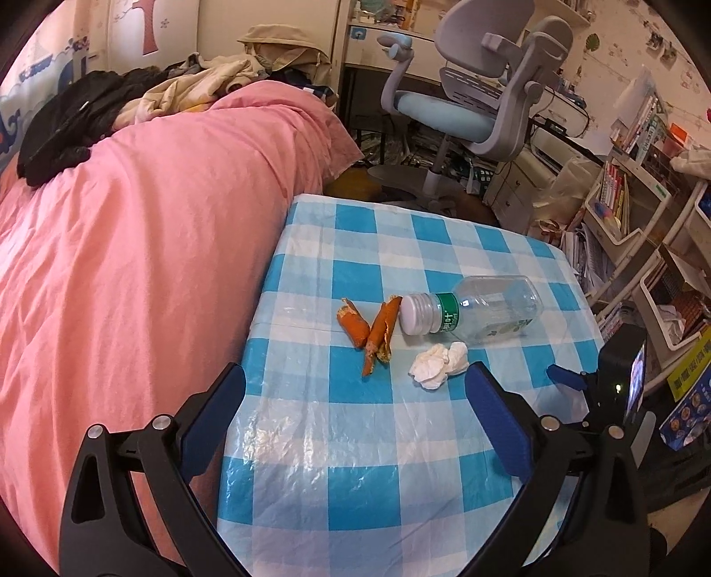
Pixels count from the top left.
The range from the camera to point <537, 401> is 23.1cm.
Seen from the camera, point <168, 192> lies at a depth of 27.3cm.
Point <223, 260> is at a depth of 24.8cm.
